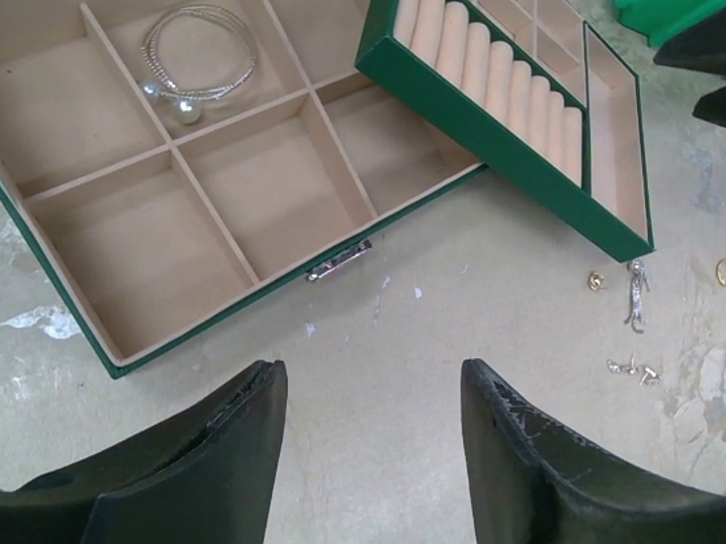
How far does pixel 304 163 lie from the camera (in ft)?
1.100

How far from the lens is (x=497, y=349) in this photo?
36.4 cm

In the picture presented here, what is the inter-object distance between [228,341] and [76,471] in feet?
0.778

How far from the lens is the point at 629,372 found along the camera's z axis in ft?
1.295

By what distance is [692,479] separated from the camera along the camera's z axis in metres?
0.401

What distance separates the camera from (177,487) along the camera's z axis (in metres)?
0.076

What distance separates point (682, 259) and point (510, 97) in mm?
230

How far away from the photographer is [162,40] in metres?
0.321

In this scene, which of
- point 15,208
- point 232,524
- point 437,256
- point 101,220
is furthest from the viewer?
point 437,256

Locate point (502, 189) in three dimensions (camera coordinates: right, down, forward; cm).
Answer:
(9.5, -5.6, 38.2)

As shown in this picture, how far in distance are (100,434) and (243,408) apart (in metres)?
0.218

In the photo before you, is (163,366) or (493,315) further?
(493,315)

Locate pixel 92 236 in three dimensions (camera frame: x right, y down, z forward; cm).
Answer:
(-13.6, -1.8, 29.6)

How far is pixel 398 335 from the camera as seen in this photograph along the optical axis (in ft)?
1.130

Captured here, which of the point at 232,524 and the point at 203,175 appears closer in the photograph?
the point at 232,524

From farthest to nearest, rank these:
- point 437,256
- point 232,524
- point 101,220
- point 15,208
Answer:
point 437,256 → point 101,220 → point 15,208 → point 232,524

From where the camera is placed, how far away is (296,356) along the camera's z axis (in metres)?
0.324

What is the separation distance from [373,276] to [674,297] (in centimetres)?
24.3

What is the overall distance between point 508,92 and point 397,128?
8.3cm

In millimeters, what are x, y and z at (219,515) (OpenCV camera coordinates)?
(-23, 39, 93)

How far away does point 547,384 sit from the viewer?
0.372m

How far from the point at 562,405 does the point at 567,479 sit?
1.075 feet

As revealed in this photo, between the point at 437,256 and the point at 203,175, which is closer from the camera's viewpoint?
the point at 203,175
